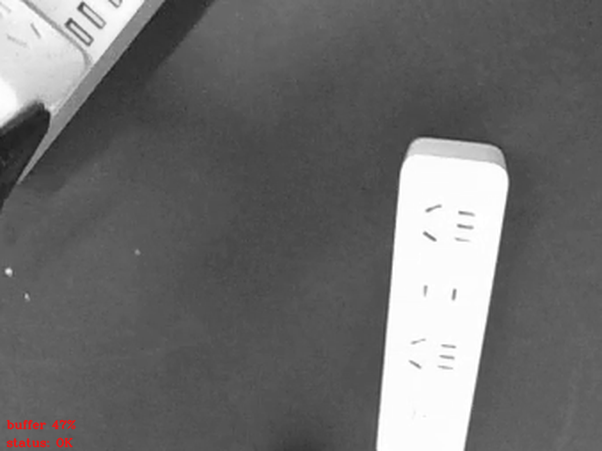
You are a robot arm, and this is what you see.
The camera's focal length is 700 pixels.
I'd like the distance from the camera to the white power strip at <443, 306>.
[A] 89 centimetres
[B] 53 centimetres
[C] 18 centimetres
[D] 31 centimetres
[D]

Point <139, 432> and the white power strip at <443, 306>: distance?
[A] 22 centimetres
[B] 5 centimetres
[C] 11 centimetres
[A]

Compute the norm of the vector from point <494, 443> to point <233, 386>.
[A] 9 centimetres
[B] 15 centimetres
[B]

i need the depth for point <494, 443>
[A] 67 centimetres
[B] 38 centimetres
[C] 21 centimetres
[B]

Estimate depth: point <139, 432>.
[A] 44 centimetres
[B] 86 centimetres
[A]

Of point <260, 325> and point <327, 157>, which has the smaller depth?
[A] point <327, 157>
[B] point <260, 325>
[A]

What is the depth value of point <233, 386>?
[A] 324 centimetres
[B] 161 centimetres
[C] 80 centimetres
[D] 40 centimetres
[D]

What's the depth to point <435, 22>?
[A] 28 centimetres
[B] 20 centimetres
[A]

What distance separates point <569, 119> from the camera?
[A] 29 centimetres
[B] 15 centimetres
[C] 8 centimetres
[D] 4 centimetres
[A]

